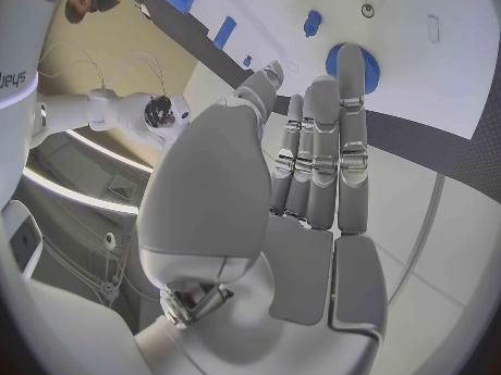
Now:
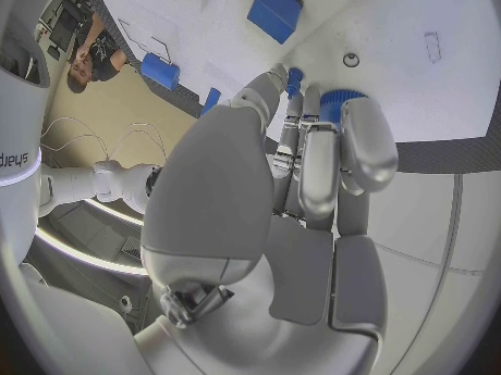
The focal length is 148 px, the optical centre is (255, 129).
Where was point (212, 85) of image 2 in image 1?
[229, 13]
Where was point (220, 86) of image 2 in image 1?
[237, 16]
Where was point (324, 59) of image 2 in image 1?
[343, 7]
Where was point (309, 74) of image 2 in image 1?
[327, 19]
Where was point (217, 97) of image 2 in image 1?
[231, 27]
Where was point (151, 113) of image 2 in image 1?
[149, 49]
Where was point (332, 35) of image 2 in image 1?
out of view
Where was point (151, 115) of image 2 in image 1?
[148, 51]
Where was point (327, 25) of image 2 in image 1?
out of view
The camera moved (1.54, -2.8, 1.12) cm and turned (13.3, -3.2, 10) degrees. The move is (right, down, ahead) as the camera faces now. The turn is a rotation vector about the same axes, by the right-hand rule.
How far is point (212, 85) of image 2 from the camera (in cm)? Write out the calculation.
In image 1: (229, 13)
Lens distortion: too large to triangulate
Estimated depth ~ 19.0 cm
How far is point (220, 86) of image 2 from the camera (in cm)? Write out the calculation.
In image 1: (237, 16)
Lens distortion: too large to triangulate
Estimated depth ~ 18.7 cm
